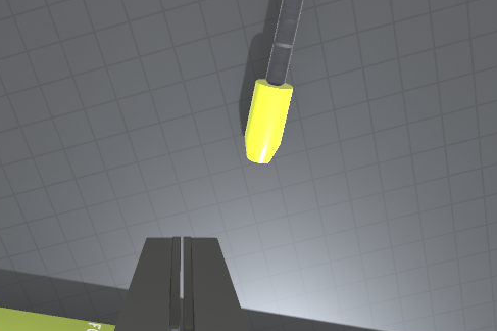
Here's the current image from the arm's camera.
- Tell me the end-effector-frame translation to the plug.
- right by 30 millimeters, up by 30 millimeters, forward by 53 millimeters
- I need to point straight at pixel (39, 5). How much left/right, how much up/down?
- left by 46 millimeters, up by 54 millimeters
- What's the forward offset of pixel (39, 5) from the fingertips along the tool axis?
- 61 millimeters
